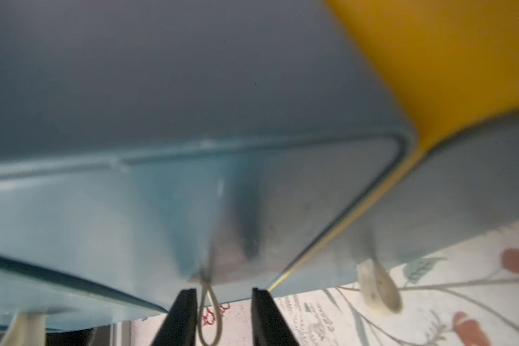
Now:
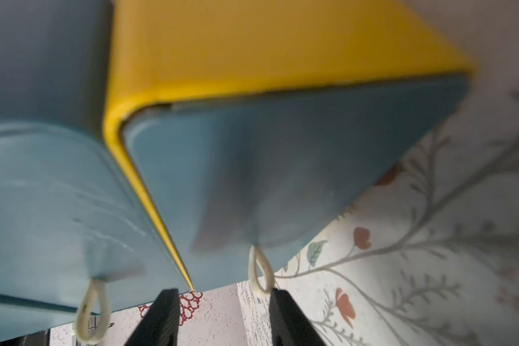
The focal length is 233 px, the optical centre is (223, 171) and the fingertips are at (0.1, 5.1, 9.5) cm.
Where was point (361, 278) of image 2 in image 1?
[511, 306]
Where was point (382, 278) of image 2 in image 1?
out of view
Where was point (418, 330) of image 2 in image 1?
out of view
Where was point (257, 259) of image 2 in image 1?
[376, 275]
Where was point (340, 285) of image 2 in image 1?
[464, 309]
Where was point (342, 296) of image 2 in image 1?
[466, 321]
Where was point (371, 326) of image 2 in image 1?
out of view
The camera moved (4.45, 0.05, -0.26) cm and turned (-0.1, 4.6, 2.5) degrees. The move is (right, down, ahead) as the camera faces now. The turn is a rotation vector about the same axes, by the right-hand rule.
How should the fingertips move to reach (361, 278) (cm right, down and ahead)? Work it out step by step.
Match in image 1: (511, 306)
Lens distortion: small
Corrected for the turn = (511, 306) rotated by (0.1, -4.6, -2.5) degrees = (473, 282)
Parallax in x = 473 - 361 = 112 px
Pixels from centre = 473 - 223 = 250 px
Depth = (focal length * move right - pixels from centre * move ahead) / parallax = (233 * 4.45 - 250 * (-0.26)) / 112 = (1036.85 - (-65)) / 112 = 1101.85 / 112 = 9.8 cm
Right of the camera ~ 5.9 cm
Down from the camera ~ 4.2 cm
Offset = (right, down, depth) - fingertips = (5.9, 4.2, 9.8) - (0.1, 5.1, 9.5) = (5.8, -0.9, 0.3) cm
Between the fingers? no
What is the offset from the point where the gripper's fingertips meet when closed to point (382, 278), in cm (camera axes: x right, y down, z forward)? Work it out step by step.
Match in image 1: out of view, so can't triangulate
Depth ~ 8.9 cm
Right of the camera ~ 6.1 cm
Down from the camera ~ 3.8 cm
Offset = (right, down, depth) - fingertips = (6.1, 3.8, 8.9) - (0.1, 5.1, 9.5) = (6.0, -1.3, -0.6) cm
Between the fingers? no
